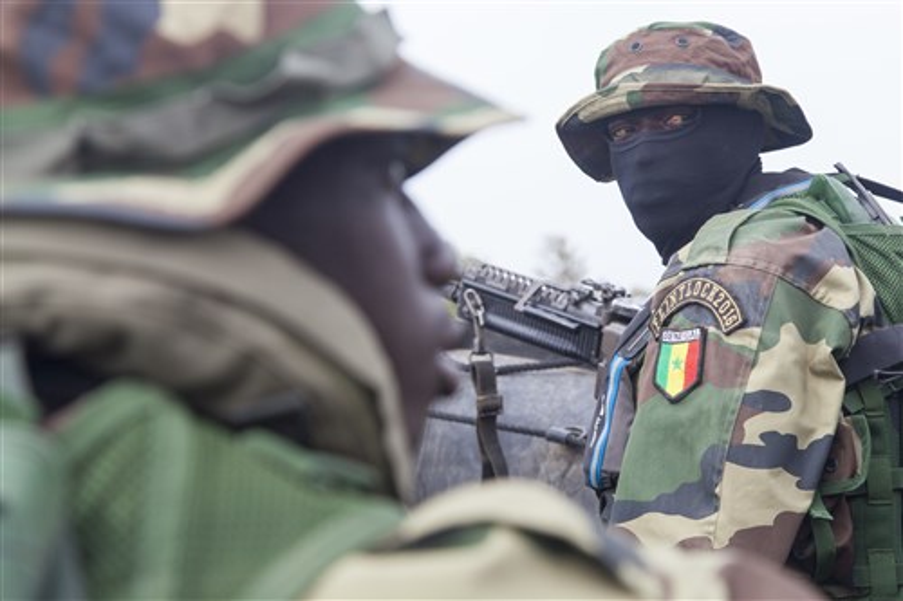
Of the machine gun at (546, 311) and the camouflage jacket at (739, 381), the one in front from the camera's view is the camouflage jacket.
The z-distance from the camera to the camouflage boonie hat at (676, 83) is 311cm.
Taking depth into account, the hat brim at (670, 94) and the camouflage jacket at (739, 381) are 52cm apart.
